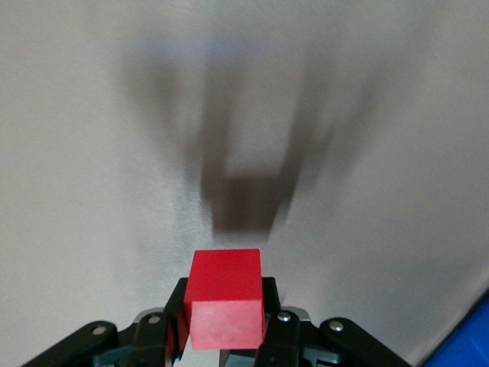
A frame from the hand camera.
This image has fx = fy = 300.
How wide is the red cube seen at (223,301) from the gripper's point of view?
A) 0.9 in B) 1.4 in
B) 1.4 in

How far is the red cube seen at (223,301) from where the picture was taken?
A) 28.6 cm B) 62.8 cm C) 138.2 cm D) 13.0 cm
D) 13.0 cm

